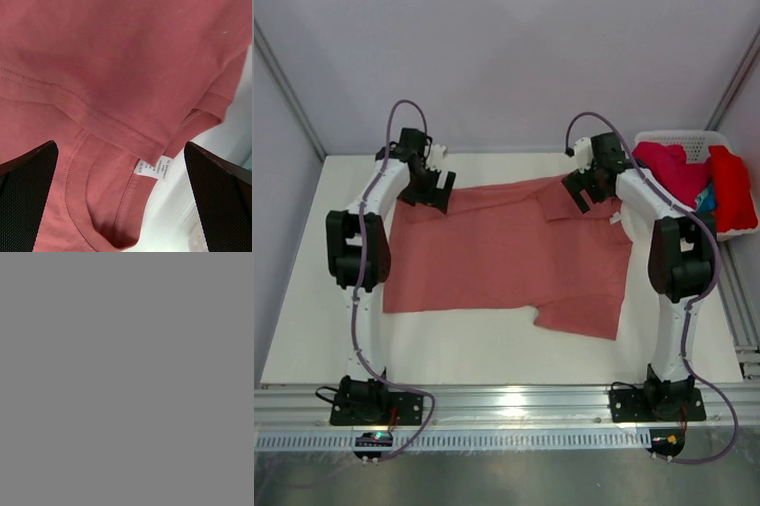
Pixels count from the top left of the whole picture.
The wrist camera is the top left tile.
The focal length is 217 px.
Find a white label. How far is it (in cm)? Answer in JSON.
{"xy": [154, 168], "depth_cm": 21.7}
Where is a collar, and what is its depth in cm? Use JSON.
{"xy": [128, 205], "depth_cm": 23.3}
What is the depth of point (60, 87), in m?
0.17
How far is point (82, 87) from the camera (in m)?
0.18
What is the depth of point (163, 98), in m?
0.20
